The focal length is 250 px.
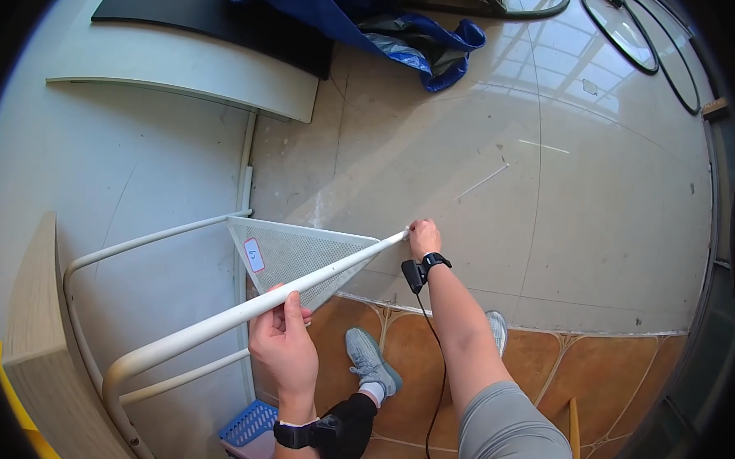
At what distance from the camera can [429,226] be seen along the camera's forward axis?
1.954 ft

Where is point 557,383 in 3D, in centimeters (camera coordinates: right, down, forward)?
(63.3, 49.7, 54.0)

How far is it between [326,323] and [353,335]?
114 millimetres

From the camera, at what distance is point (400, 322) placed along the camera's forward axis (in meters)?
0.709

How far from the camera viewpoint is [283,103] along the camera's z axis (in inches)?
25.99

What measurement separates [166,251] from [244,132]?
0.513 meters

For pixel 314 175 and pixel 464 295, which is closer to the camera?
pixel 464 295

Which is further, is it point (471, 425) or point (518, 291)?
point (518, 291)

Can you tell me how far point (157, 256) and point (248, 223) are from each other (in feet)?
1.293

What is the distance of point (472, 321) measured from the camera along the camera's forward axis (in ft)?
1.134

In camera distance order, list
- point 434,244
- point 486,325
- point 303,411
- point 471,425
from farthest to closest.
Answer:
point 434,244 > point 486,325 > point 303,411 > point 471,425

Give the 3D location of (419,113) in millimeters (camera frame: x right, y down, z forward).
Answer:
(148, -331, 659)

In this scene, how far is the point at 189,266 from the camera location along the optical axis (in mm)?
739

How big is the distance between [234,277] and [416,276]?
718 millimetres

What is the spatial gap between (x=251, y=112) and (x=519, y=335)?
3.889 ft

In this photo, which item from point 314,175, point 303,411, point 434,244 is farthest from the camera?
point 314,175

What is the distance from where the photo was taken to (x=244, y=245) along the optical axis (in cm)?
69.3

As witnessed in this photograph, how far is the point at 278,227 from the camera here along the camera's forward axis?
25.47 inches

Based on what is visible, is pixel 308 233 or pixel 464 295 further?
pixel 308 233

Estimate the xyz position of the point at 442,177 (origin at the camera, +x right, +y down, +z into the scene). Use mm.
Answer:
(205, -144, 660)

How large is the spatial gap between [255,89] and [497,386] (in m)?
0.812

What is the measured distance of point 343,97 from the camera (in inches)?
28.67

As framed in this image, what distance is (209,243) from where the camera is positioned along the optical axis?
0.771 meters
